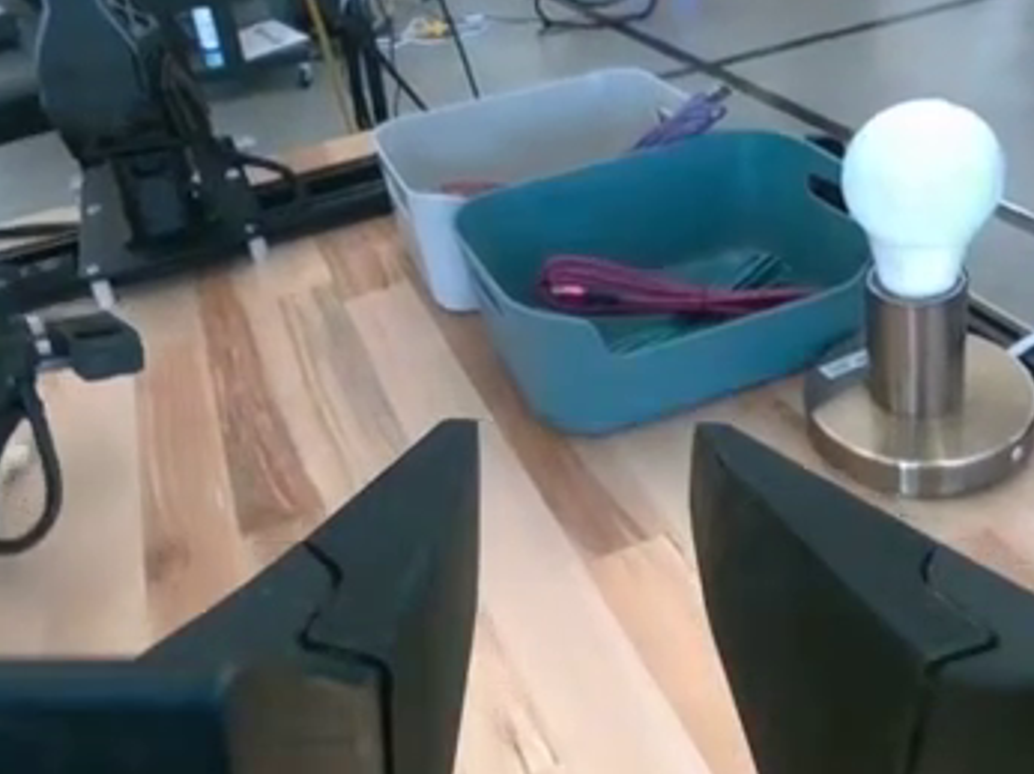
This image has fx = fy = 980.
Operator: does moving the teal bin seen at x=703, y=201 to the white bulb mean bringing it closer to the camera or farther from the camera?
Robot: Closer.
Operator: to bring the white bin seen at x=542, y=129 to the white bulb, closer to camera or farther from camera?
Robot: Closer.
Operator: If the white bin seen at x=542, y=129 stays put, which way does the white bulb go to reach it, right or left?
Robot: Left.
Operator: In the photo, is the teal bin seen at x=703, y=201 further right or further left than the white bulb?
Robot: Left.
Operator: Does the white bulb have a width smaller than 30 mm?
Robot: No.
